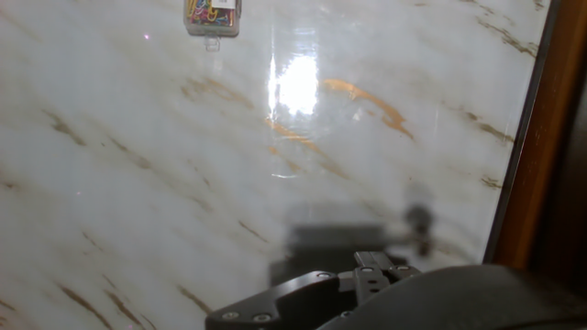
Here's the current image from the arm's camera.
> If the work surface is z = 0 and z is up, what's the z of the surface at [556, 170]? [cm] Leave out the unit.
1.8
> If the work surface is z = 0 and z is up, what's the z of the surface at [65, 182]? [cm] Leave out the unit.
0.0
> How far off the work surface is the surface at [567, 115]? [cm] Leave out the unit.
1.8
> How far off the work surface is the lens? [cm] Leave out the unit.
43.1
